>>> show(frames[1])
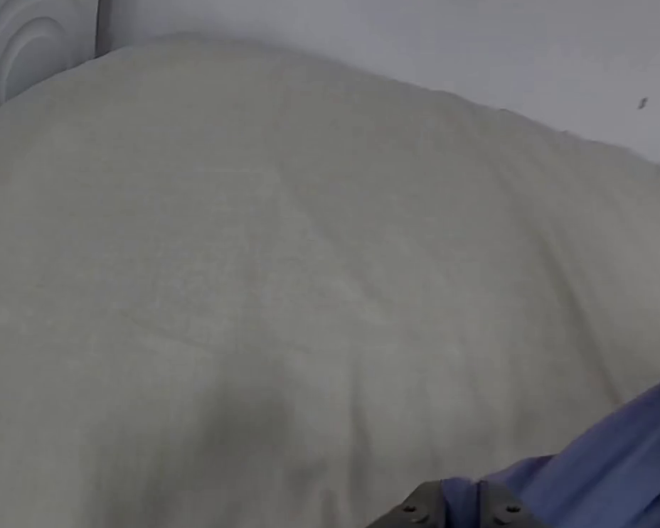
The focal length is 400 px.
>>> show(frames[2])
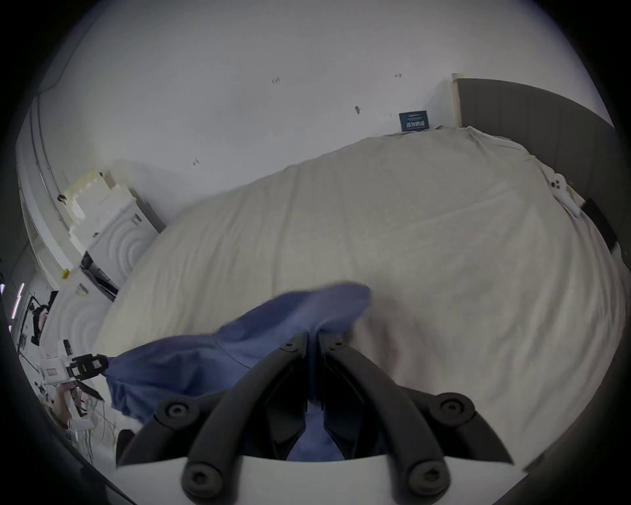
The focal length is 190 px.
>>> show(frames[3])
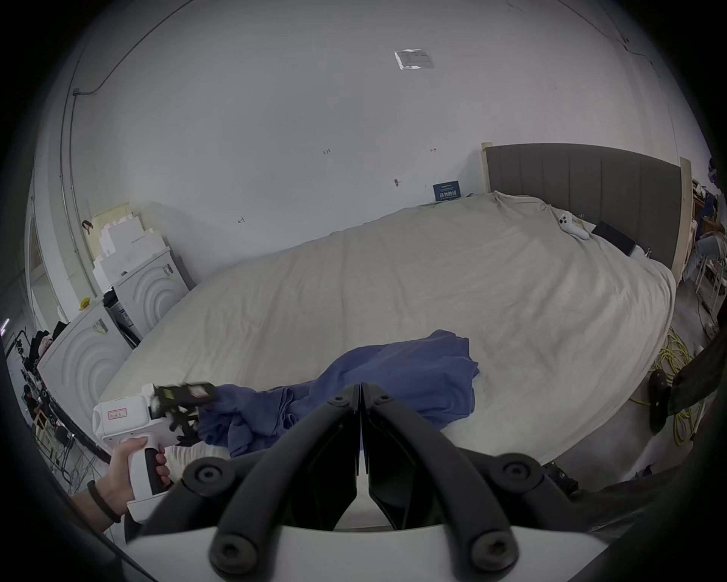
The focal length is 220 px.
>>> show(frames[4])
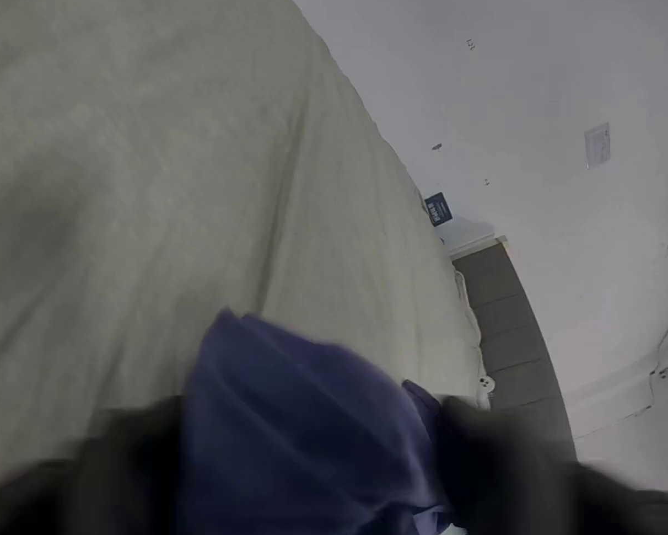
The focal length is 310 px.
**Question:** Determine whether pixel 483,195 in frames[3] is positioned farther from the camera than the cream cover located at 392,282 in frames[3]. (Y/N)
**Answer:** Y

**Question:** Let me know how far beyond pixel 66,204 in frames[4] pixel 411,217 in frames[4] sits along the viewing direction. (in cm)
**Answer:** 71.5

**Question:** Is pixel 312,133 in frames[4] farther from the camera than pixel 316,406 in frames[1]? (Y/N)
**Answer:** Y

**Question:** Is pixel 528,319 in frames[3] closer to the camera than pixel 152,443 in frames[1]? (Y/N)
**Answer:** N

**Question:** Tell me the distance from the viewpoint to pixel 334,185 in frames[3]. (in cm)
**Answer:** 114.6

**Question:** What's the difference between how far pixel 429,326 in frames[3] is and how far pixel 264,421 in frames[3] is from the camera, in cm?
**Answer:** 13.3

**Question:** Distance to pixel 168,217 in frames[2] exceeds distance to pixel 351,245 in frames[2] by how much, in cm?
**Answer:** 83.9

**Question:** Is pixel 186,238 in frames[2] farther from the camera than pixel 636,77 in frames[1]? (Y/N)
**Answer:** N

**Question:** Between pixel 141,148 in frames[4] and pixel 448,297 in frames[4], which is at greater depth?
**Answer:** pixel 448,297 in frames[4]

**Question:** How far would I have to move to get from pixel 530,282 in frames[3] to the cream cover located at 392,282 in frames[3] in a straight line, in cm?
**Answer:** 32.4

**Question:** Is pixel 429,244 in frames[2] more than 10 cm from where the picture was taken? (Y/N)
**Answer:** Y

